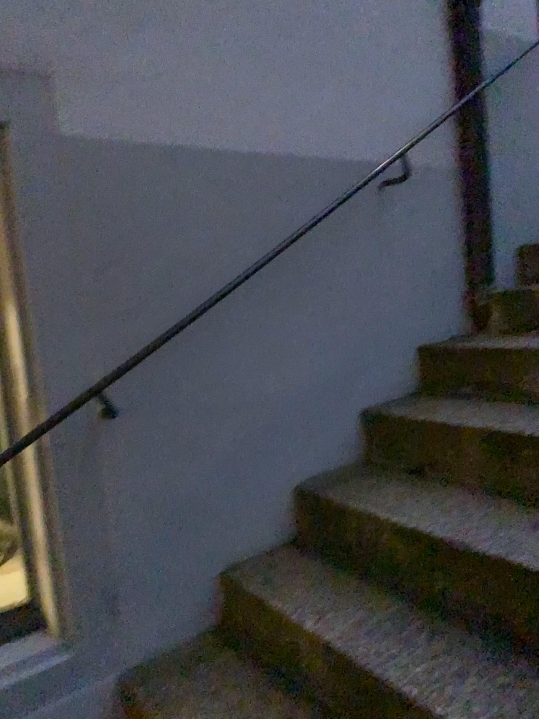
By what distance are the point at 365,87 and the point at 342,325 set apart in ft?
2.82

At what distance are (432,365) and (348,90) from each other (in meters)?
1.02

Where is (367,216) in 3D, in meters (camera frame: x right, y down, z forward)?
(0.36, -0.49, 2.16)

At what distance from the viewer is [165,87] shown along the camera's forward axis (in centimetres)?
165

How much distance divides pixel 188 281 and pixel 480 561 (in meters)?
1.03

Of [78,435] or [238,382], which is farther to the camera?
[238,382]

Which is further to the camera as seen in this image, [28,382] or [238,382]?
[238,382]

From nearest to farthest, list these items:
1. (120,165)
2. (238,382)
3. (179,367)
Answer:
1. (120,165)
2. (179,367)
3. (238,382)

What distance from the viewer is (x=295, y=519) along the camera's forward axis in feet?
6.10

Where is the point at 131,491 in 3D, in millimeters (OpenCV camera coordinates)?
(-365, 375, 1603)

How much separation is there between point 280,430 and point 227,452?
0.69ft

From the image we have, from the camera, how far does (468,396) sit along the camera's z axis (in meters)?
2.06

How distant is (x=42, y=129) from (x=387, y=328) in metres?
1.33

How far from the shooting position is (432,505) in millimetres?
1648

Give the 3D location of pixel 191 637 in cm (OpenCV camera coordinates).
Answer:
(-22, 81, 171)

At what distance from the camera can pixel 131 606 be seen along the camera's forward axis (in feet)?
5.27

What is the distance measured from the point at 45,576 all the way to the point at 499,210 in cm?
218

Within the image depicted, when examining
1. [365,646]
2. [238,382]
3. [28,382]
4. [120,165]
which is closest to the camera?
[365,646]

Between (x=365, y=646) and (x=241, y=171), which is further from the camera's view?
(x=241, y=171)

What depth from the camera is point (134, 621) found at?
1.61 metres

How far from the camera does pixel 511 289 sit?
7.73 feet

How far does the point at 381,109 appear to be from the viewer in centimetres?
219

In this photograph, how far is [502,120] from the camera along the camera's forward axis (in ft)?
8.23
